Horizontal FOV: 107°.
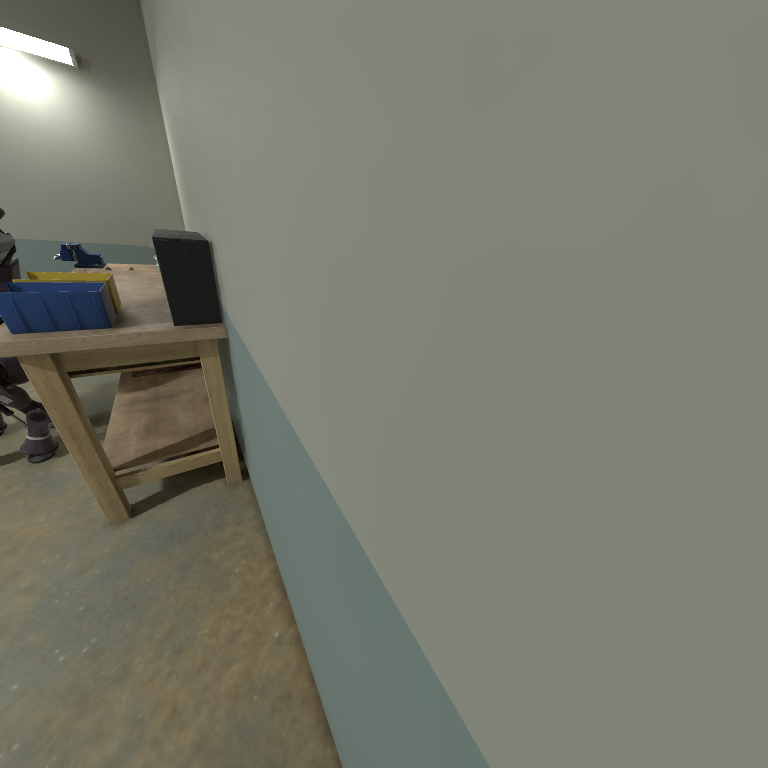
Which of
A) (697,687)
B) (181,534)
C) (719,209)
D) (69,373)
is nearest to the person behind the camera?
(719,209)

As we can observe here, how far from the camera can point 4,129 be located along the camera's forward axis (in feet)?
5.738

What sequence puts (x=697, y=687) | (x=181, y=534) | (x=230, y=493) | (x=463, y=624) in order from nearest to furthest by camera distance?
(x=697, y=687), (x=463, y=624), (x=181, y=534), (x=230, y=493)

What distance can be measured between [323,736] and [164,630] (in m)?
0.623

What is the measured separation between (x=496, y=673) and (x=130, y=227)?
3.250 metres

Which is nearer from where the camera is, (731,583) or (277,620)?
(731,583)

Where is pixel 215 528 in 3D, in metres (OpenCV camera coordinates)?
(-0.774, 0.663, 1.297)

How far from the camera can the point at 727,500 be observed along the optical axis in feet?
0.271

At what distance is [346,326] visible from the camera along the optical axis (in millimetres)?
263

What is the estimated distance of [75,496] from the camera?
1.359m

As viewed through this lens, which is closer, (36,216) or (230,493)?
(230,493)

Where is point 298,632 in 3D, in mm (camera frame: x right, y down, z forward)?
(-304, 882, 1003)

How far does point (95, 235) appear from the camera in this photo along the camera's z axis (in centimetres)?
215.3

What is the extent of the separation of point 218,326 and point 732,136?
1281 millimetres

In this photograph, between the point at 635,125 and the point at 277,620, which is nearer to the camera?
the point at 635,125

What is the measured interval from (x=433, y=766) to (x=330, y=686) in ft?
1.855

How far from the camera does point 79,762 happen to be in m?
0.727

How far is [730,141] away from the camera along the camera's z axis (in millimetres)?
71

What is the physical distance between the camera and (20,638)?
0.913 metres

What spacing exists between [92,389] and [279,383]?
2535mm

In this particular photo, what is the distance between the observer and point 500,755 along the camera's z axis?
19.2cm

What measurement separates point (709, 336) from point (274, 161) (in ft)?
1.397

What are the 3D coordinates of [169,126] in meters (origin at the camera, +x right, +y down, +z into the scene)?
(-1.294, -1.553, 1.704)
